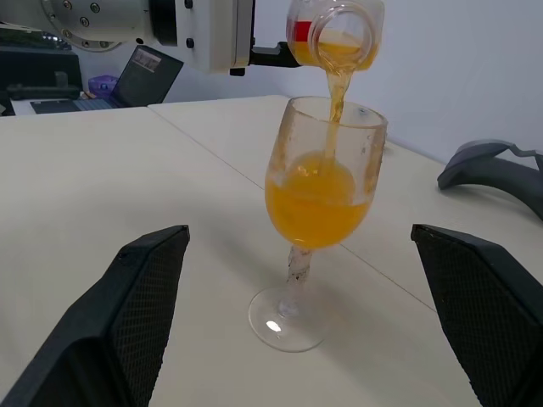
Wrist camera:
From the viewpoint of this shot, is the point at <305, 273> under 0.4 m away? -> Yes
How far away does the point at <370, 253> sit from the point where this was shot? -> 0.364 m
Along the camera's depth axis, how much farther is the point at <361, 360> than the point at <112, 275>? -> 0.180 m
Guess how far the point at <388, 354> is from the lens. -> 0.255 m
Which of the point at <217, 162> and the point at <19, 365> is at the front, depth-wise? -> The point at <19, 365>
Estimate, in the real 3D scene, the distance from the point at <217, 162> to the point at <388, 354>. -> 0.355 m
